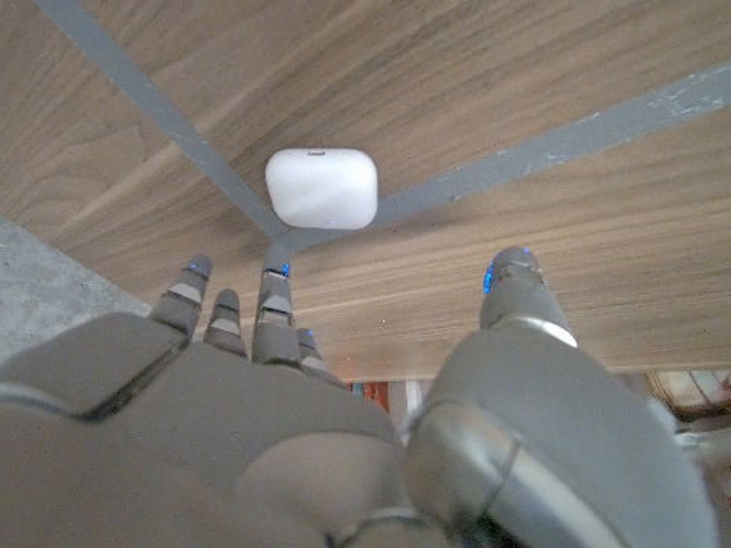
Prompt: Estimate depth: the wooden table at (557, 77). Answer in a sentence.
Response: Measured from the camera, the wooden table is 13.1 cm away.

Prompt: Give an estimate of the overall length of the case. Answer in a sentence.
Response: End to end, the case spans about 5.8 cm.

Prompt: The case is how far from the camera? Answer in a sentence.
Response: The image puts the case at a depth of 17.3 cm.

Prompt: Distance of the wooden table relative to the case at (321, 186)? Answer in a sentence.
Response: As the crow flies, the case to the wooden table is 10.4 cm.

